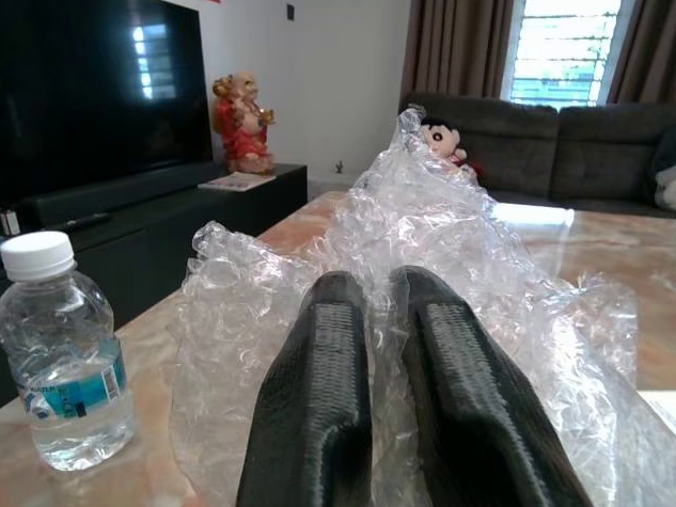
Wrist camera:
Along the camera's viewing axis, the spot at (x=376, y=272) is 10.5 cm out.
The distance from the camera to the spot at (x=94, y=477) comes out to 25.4 cm.
Of the spot at (x=332, y=326) and the spot at (x=637, y=264), the one sitting further away is the spot at (x=637, y=264).
Looking through the camera, the spot at (x=230, y=376) is about 10.9 cm away.
The 3D distance between the spot at (x=637, y=264) and the spot at (x=230, y=376) comes to 62.8 cm.
The distance from the spot at (x=332, y=326) to the spot at (x=315, y=335) is 0.3 cm.
Straight-line distance, the spot at (x=478, y=271) to the spot at (x=376, y=272): 3.2 cm.
